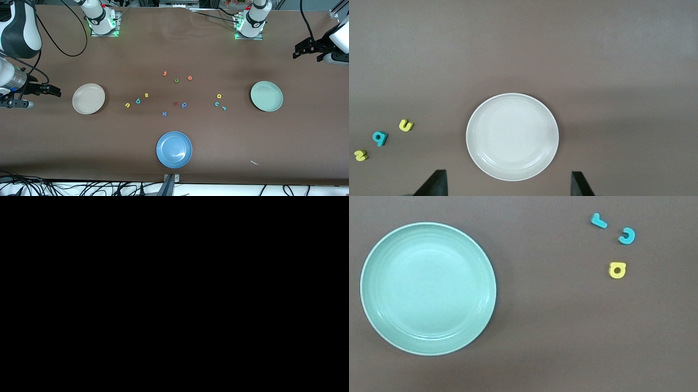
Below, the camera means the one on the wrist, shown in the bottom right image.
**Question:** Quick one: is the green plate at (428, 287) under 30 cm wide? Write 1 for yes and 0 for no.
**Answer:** 1

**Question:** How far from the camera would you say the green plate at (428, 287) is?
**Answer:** 0.597 m

